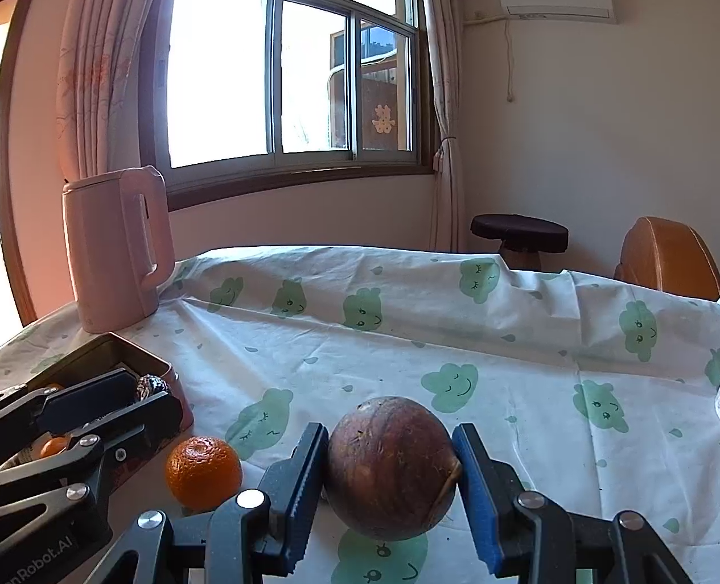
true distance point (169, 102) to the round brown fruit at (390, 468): 1.43 m
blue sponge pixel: not in this picture
